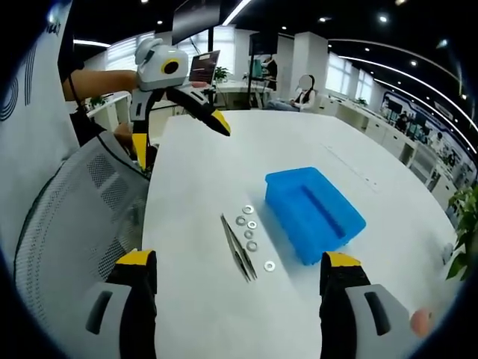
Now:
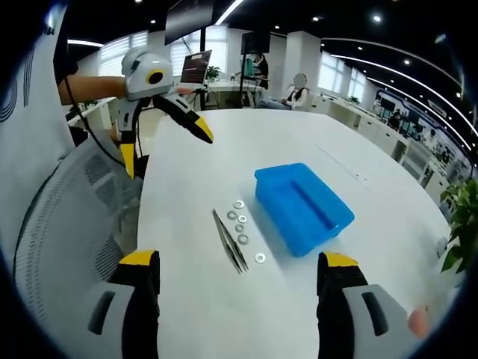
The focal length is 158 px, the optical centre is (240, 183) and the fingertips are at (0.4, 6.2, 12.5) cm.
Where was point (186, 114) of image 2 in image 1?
[202, 106]
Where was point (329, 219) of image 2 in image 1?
[340, 225]
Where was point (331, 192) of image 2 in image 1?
[342, 197]
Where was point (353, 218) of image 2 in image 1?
[364, 225]
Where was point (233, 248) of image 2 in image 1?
[241, 255]
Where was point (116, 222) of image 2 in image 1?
[121, 225]
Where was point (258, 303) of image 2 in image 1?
[266, 312]
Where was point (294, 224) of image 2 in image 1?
[306, 232]
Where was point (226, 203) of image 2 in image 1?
[235, 208]
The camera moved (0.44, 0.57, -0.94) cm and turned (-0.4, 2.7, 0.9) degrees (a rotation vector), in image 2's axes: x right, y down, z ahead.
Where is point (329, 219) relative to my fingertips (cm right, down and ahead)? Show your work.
In image 1: (340, 225)
Lens distortion: too large to triangulate
Estimated depth ≈ 26.0 cm
Right of the camera ≈ 16.8 cm
Down from the camera ≈ 6.9 cm
From the fingertips = (right, down, depth) - fingertips = (16.8, 6.9, 26.0) - (0.4, 6.2, 12.5) = (16.4, 0.7, 13.5) cm
Between the fingers? no
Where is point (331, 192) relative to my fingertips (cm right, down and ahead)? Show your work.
In image 1: (342, 197)
Lens distortion: too large to triangulate
Estimated depth ≈ 25.5 cm
Right of the camera ≈ 16.5 cm
Down from the camera ≈ 1.7 cm
From the fingertips = (right, down, depth) - fingertips = (16.5, 1.7, 25.5) - (0.4, 6.2, 12.5) = (16.1, -4.5, 13.0) cm
Between the fingers? no
